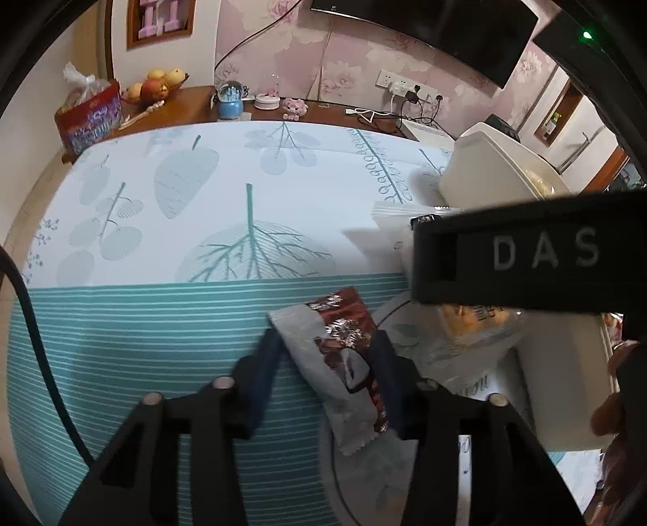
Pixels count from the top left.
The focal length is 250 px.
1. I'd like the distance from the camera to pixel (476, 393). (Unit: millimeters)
130
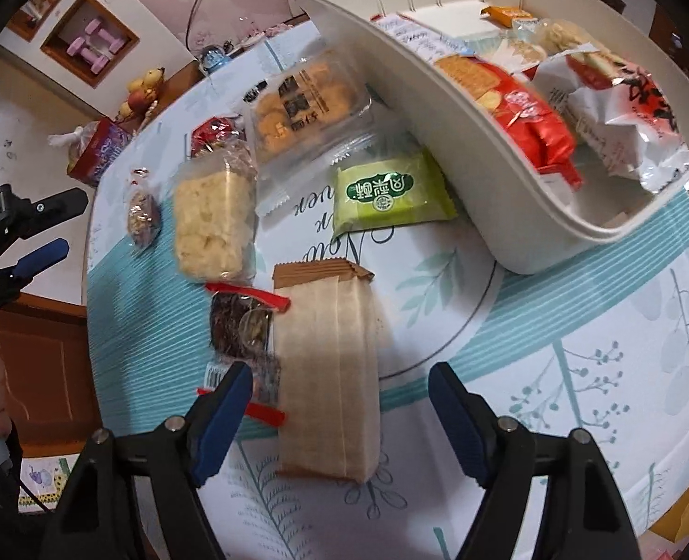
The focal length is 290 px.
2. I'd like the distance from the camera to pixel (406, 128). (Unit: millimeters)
147
